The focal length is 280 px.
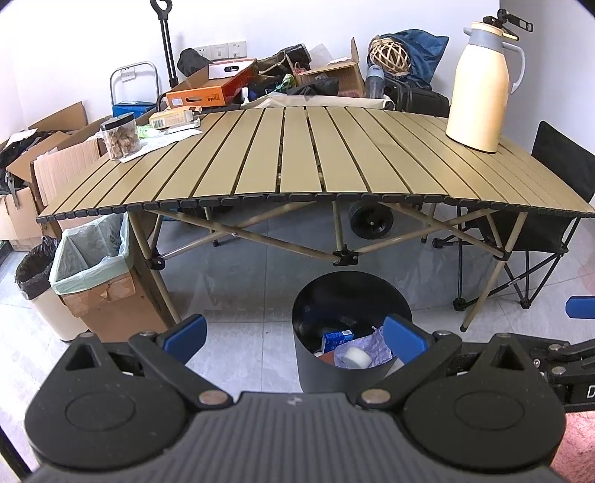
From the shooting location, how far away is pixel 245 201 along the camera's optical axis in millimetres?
355

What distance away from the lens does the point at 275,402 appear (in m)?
0.058

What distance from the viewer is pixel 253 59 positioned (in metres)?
0.931

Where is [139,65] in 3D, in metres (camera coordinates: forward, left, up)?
(1.032, 0.809, 0.945)

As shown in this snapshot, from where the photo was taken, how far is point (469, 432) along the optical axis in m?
0.041

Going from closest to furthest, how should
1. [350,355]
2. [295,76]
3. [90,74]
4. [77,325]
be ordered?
1. [350,355]
2. [77,325]
3. [295,76]
4. [90,74]

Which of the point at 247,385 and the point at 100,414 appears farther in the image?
the point at 247,385

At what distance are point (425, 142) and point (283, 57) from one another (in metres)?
0.846

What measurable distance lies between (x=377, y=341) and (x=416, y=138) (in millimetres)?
463

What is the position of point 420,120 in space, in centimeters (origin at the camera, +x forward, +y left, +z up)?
(68.1, -35.9, 36.7)

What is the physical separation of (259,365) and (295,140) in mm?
557

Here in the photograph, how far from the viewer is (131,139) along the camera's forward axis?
0.524 meters

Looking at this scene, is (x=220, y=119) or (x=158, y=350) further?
(x=220, y=119)

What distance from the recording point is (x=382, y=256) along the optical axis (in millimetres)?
987

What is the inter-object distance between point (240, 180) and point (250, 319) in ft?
1.695

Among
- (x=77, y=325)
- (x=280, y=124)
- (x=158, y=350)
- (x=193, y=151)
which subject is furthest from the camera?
(x=77, y=325)

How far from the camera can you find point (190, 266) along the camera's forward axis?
0.972 m

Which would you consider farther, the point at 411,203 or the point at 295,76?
the point at 295,76

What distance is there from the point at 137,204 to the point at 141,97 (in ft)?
4.035

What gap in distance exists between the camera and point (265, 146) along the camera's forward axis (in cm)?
49.3

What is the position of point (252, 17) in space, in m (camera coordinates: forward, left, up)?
(0.959, 0.204, 1.086)

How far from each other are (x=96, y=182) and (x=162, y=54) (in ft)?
3.472

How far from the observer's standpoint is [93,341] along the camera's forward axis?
7.4 centimetres
